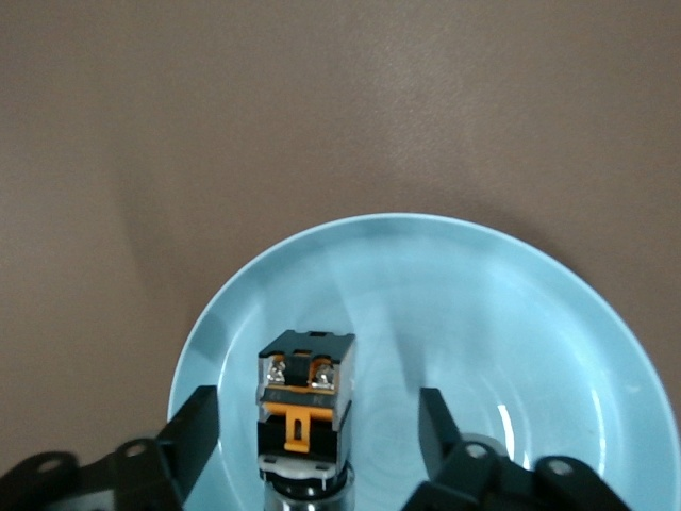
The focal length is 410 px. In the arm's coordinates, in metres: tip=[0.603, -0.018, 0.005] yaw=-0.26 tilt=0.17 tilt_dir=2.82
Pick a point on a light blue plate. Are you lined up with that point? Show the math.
Light blue plate: at (500, 320)
Where the gripper would land: (318, 416)
Offset right in the picture ≈ 0.070 m
Offset up in the picture ≈ 0.038 m
Picture right, in the arm's axes = (cos(yaw), sin(yaw)) = (cos(-0.26), sin(-0.26)) = (0.966, -0.257)
Picture up, in the arm's axes = (-sin(yaw), cos(yaw)) = (0.257, 0.966)
Move = offset right × picture right + offset up × picture up = 0.070 × (0.966, -0.257) + 0.038 × (0.257, 0.966) = (0.077, 0.019) m
New position = tip + move = (0.603, -0.018) + (0.077, 0.019) = (0.680, 0.001) m
Length of the move = √(0.077² + 0.019²) = 0.079 m
Lined up (within 0.02 m)? 0.079 ≥ 0.02, so no
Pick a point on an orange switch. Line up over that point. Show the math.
Orange switch: at (306, 399)
Where the gripper would land: (318, 416)
Offset right in the picture ≈ 0.002 m
Offset up in the picture ≈ 0.016 m
Picture right, in the arm's axes = (cos(yaw), sin(yaw)) = (cos(-0.26), sin(-0.26)) = (0.966, -0.257)
Picture up, in the arm's axes = (-sin(yaw), cos(yaw)) = (0.257, 0.966)
Move = offset right × picture right + offset up × picture up = 0.002 × (0.966, -0.257) + 0.016 × (0.257, 0.966) = (0.006, 0.015) m
New position = tip + move = (0.603, -0.018) + (0.006, 0.015) = (0.609, -0.003) m
Length of the move = √(0.006² + 0.015²) = 0.016 m
Lined up already (within 0.02 m)? 0.016 < 0.02, so yes
